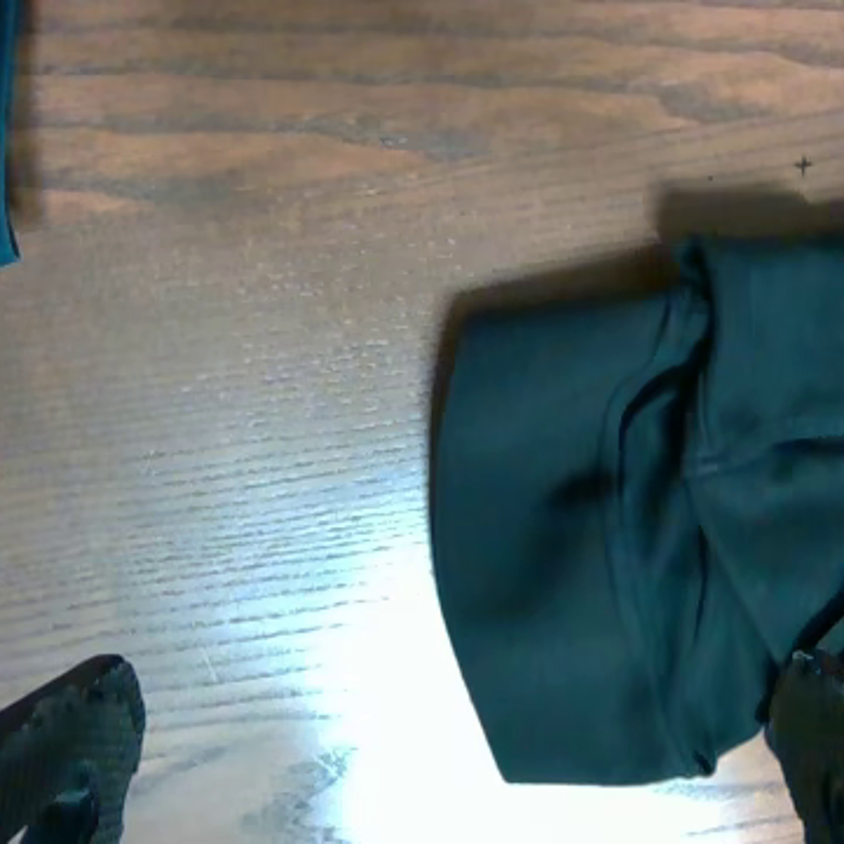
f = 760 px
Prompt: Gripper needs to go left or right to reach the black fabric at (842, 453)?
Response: right

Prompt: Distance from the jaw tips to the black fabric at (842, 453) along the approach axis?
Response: The black fabric at (842, 453) is 0.161 m ahead.

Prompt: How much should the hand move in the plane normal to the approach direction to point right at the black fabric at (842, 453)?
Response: The gripper should go 0.133 m to the right and 0.053 m down.

